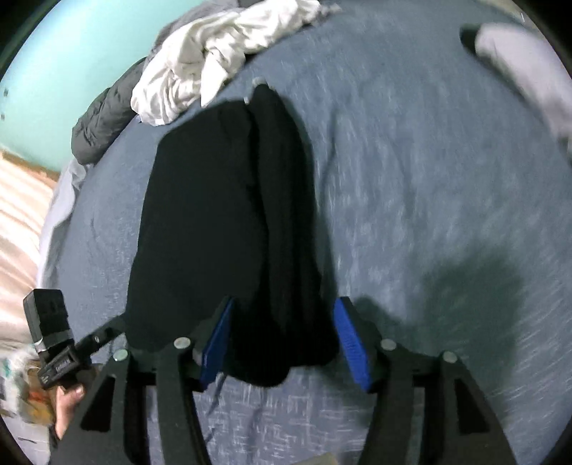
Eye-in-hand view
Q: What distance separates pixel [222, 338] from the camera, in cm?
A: about 9.1 centimeters
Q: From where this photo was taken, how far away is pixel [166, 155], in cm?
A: about 23.0 centimeters
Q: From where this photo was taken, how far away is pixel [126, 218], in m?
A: about 0.334 meters
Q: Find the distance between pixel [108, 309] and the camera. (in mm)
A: about 306 millimeters
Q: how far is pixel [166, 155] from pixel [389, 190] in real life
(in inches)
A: about 9.9 inches
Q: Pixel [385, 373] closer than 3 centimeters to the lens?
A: nope
